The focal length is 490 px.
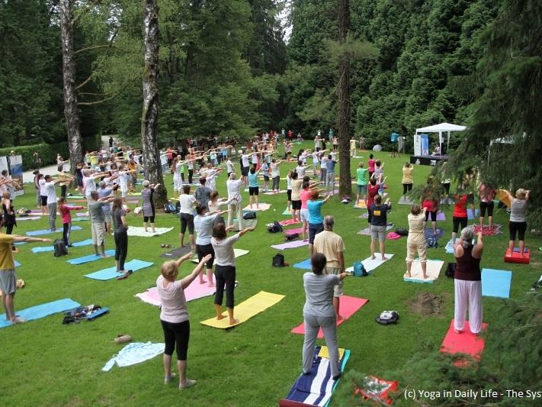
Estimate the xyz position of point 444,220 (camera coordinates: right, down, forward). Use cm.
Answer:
(598, 58, 1686)

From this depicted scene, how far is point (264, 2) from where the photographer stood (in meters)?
61.1

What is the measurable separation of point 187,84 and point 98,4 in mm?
9578

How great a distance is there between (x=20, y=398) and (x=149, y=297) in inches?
152

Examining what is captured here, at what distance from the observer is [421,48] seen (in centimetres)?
3997

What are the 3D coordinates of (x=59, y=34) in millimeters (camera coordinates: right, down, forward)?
(-20497, -16295, 47645)

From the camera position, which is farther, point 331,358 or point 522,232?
point 522,232

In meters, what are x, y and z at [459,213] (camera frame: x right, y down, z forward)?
(4.95, 0.26, 12.88)

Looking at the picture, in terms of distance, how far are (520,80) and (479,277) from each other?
402cm

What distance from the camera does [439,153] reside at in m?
32.1

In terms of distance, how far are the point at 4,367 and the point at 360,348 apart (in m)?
5.76

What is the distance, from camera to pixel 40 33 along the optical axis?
43.9 m

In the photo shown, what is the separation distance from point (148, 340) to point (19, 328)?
2.77 metres

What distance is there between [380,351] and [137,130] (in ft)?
114

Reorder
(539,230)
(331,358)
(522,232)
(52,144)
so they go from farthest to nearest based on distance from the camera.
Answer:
(52,144), (539,230), (522,232), (331,358)

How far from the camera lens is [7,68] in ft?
135

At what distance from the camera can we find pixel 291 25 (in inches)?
2224

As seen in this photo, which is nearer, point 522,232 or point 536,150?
point 536,150

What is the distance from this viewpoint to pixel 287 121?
189ft

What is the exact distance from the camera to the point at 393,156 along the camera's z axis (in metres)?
37.0

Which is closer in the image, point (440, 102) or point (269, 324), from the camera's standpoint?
point (269, 324)

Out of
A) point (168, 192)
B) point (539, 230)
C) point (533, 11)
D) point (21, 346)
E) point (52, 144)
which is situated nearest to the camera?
point (533, 11)

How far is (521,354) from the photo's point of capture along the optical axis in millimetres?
3954
